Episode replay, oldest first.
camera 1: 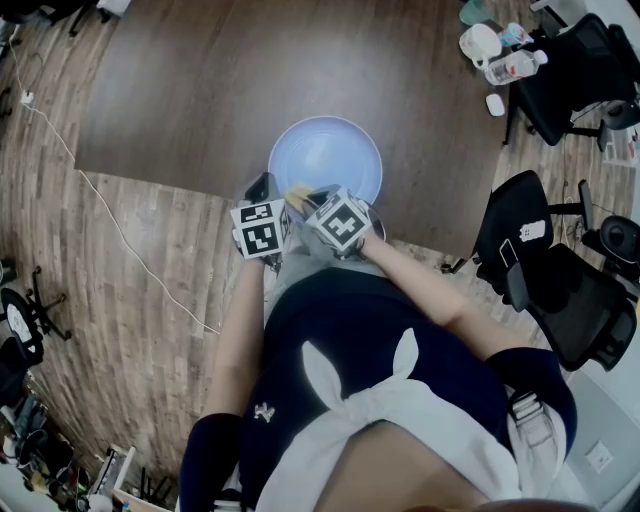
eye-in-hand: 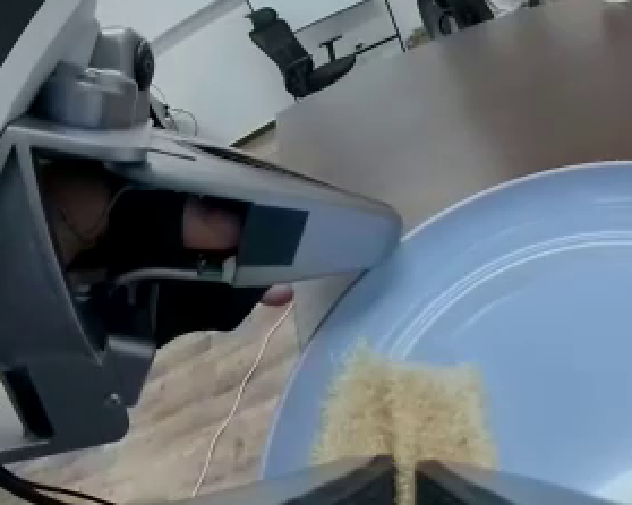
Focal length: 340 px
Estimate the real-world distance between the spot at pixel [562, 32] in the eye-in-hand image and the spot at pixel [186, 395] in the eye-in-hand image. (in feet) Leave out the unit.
5.8
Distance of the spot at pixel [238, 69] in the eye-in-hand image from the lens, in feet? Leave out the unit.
11.6
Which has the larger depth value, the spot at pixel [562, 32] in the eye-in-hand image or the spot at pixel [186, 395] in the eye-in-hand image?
spot at pixel [186, 395] in the eye-in-hand image
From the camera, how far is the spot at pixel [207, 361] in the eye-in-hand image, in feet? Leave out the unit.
5.3
